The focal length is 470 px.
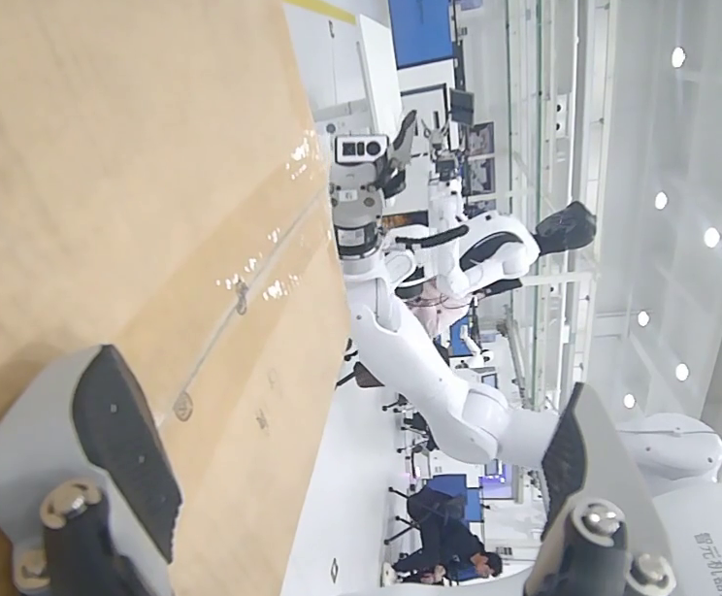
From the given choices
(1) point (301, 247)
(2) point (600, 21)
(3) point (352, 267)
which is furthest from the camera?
(2) point (600, 21)

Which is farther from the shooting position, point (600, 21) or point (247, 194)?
point (600, 21)

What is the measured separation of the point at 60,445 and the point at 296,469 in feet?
0.581

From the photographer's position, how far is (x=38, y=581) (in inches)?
2.72

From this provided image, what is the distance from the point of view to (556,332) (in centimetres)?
650.7

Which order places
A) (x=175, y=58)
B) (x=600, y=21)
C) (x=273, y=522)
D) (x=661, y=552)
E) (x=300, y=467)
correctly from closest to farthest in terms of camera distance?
(x=661, y=552) < (x=175, y=58) < (x=273, y=522) < (x=300, y=467) < (x=600, y=21)

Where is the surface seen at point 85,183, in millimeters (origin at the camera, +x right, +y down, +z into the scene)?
(-68, -29, 115)

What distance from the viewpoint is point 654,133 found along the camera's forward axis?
5.912m

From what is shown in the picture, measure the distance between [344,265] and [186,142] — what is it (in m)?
0.382

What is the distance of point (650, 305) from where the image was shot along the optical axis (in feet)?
20.980

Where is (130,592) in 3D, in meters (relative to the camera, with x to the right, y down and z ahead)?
(-0.035, 0.045, 0.063)

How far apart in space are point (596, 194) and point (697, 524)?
255.54 inches

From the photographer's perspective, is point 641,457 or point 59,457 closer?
point 59,457

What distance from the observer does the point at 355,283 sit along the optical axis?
560mm

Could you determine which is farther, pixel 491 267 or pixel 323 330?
pixel 491 267

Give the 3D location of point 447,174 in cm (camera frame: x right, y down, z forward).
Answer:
(30.7, -43.5, 173.3)

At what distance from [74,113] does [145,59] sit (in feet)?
0.139

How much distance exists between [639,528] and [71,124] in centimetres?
15.0

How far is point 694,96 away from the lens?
5.421 metres

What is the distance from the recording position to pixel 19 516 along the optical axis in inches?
2.94

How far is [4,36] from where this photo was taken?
97mm

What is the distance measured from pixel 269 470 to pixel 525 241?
1911mm

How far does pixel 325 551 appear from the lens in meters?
2.839
